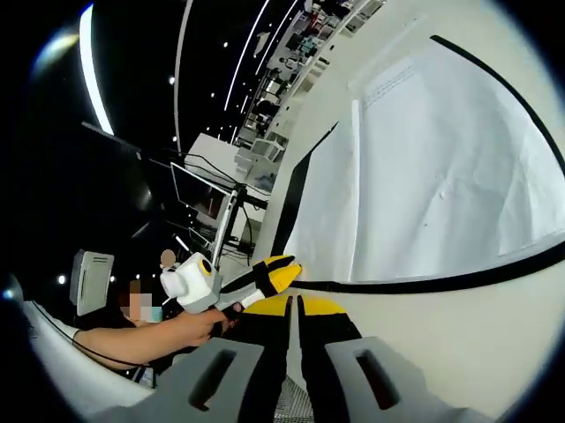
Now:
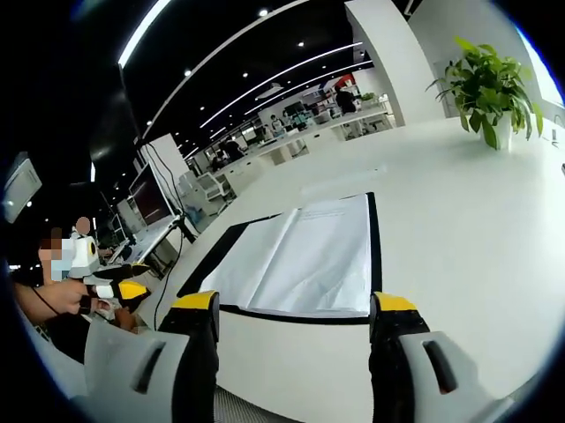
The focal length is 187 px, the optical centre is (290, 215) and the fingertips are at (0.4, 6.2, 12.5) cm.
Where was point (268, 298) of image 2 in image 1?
[384, 255]
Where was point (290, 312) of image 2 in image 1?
[439, 273]
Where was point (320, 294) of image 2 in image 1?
[490, 213]
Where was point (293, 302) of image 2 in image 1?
[438, 250]
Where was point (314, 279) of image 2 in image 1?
[457, 182]
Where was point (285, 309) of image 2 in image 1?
[427, 271]
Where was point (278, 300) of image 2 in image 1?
[405, 256]
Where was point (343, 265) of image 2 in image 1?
[495, 129]
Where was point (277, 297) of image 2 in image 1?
[401, 249]
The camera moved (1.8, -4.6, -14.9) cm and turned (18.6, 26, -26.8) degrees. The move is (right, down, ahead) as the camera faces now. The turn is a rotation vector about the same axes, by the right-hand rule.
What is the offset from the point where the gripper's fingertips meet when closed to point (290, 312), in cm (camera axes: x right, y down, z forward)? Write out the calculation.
Match in image 1: (439, 273)
Lens distortion: noticeable, but triangulation still works here
With the camera's turn undone = (439, 273) rotated by (-18.6, -26, 26.8) degrees = (297, 375)
Parallax in y = 375 - 312 = 63 px
Pixels from centre = 375 - 215 = 160 px
Depth = (focal length * move down - pixels from centre * move ahead) / parallax = (187 * (-4.6) - 160 * (-14.9)) / 63 = (-860.2 - (-2384)) / 63 = 1523.8 / 63 = 24.2 cm
Right of the camera ~ 0.1 cm
Down from the camera ~ 13.9 cm
Offset = (right, down, depth) - fingertips = (0.1, 13.9, 24.2) - (0.4, 6.2, 12.5) = (-0.3, 7.7, 11.7) cm
If I closed now, would that point be between the fingertips? no
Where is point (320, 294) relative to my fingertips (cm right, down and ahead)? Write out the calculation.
Match in image 1: (490, 213)
Lens distortion: too large to triangulate
Depth ~ 23.4 cm
Right of the camera ~ 4.0 cm
Down from the camera ~ 10.7 cm
Offset = (right, down, depth) - fingertips = (4.0, 10.7, 23.4) - (0.4, 6.2, 12.5) = (3.6, 4.5, 10.9) cm
If I closed now, would that point be between the fingertips? no
